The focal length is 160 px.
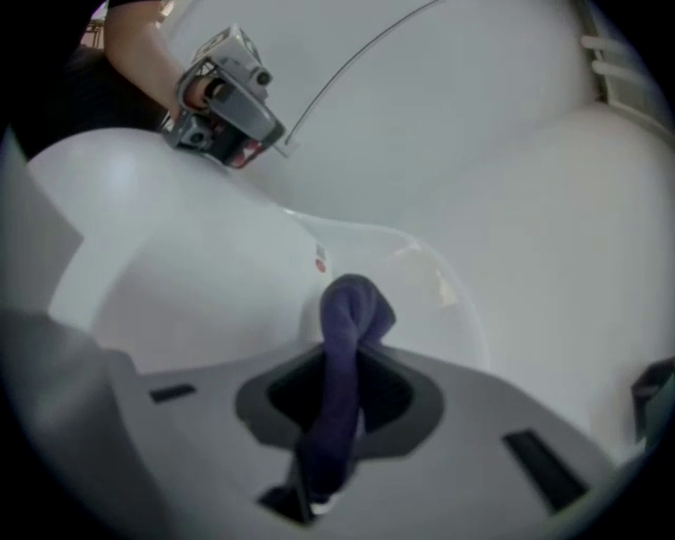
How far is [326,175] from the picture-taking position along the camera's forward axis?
2.082ft

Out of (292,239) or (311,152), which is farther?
(311,152)

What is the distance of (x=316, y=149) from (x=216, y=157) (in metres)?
0.543

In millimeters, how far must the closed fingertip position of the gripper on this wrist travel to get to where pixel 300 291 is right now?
76

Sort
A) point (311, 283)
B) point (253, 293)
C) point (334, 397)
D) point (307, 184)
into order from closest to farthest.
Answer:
point (334, 397) → point (253, 293) → point (311, 283) → point (307, 184)

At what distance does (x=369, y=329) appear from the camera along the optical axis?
0.121 metres

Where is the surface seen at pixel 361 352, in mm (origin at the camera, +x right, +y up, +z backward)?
(13, -52, -90)

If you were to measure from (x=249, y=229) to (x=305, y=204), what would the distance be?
631 millimetres

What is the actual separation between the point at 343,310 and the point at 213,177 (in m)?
0.202

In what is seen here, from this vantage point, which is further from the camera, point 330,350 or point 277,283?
point 277,283

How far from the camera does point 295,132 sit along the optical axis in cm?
50.4

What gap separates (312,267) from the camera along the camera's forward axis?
21.0 cm

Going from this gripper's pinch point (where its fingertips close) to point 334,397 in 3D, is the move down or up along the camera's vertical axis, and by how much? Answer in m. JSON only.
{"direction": "down", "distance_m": 0.027}

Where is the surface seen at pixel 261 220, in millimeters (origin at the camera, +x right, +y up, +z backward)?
(-93, 55, -174)

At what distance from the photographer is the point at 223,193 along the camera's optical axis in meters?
0.143

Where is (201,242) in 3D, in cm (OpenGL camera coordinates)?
(-10.9, 2.0, -10.3)

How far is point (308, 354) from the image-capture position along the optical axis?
0.084 m

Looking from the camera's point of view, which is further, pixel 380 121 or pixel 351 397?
pixel 380 121

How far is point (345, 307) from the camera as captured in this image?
10.8 centimetres

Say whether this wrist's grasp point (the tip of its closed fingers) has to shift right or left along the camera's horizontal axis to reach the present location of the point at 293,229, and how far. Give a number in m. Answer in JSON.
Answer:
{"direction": "left", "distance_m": 0.058}

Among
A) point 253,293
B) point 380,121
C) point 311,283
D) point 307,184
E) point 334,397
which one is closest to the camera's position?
point 334,397

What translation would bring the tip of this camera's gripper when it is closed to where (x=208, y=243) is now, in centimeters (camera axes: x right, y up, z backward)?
(-9.9, 7.3, -0.1)

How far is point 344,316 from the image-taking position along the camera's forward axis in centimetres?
10.3

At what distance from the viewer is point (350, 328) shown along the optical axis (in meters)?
0.101

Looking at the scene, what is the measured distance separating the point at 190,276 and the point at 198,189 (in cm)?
9.7

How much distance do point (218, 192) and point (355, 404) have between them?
0.742 ft

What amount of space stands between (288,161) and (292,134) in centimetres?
11.5
